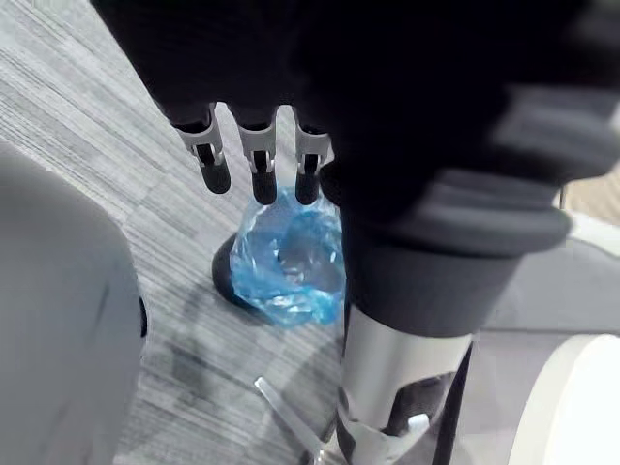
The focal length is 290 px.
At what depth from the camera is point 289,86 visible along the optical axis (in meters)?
0.062

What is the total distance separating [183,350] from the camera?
0.559 metres

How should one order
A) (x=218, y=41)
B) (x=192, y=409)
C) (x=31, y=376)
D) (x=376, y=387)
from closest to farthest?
(x=218, y=41) → (x=376, y=387) → (x=31, y=376) → (x=192, y=409)

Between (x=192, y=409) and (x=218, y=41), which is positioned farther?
(x=192, y=409)

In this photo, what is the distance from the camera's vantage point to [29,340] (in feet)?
0.398

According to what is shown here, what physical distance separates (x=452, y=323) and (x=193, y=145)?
0.121 metres

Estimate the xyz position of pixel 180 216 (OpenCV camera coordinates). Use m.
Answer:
(-0.277, -0.052, 0.594)

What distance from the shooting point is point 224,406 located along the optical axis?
583 mm

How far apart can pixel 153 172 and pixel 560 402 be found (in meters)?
0.671

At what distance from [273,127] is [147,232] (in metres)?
0.529

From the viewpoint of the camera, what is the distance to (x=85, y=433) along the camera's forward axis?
143mm

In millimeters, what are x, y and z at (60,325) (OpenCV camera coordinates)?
(-117, 38, 134)

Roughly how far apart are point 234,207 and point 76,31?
43.1cm

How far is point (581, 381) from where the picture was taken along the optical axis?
0.721 ft

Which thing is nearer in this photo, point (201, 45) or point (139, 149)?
point (201, 45)

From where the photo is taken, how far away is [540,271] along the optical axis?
0.537 m

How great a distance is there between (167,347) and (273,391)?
24.5 cm

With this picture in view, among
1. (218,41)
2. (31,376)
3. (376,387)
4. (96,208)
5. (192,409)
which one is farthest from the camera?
(192,409)

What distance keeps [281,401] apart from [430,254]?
681 mm

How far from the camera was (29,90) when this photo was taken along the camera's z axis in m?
0.489

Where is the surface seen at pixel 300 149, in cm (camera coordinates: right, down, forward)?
(-0.7, -4.1, 13.1)

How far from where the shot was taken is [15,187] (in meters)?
0.145

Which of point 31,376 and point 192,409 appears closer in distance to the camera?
point 31,376
